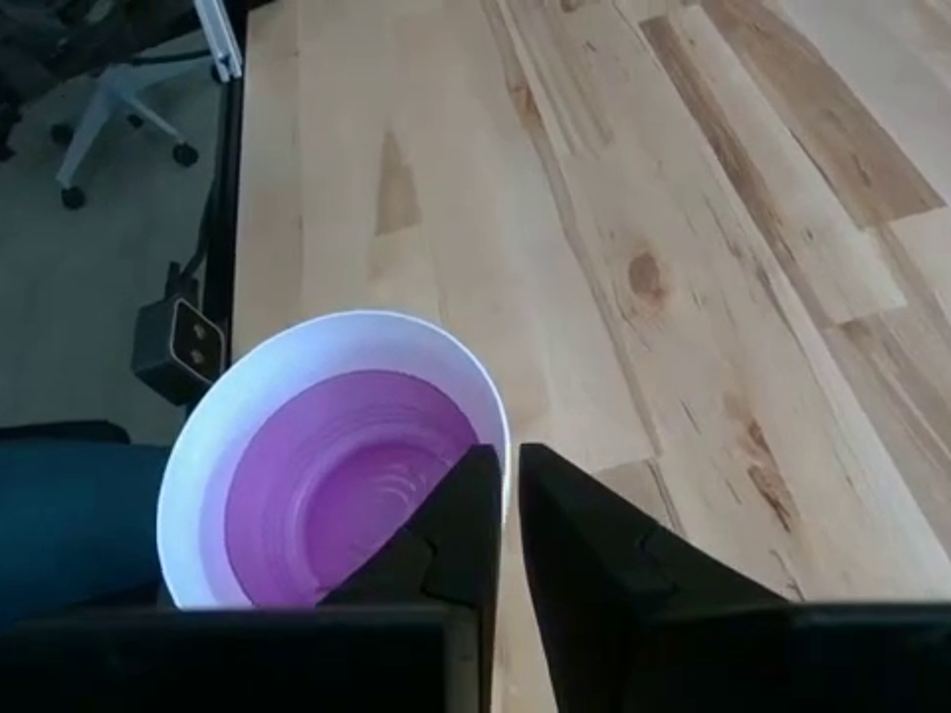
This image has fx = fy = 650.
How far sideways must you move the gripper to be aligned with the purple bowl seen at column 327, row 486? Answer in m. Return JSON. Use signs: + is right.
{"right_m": -0.07}
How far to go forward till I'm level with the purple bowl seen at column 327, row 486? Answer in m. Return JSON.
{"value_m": 0.19}
